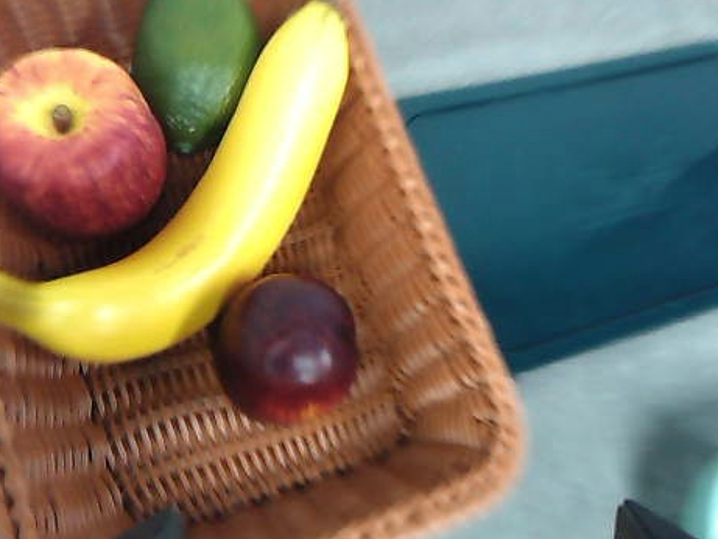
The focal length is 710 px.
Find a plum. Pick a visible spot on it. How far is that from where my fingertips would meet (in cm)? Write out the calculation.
Where the fingertips would meet: pixel (408, 524), depth ≈ 12.3 cm
Plum: pixel (287, 349), depth ≈ 27.3 cm
Ahead = object depth − fingertip depth = 27.3 − 12.3 = 15.0 cm
Right of the fingertips ≈ -4.6 cm
Down from the fingertips ≈ -3.1 cm
Straight-line distance = √(ahead² + right² + down²) = √(15.0² + (-4.6)² + (-3.1)²) = 16.0 cm
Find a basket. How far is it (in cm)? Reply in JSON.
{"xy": [422, 432], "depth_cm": 32.5}
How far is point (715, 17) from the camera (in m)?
0.468
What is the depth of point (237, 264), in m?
0.298
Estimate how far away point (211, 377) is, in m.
0.321
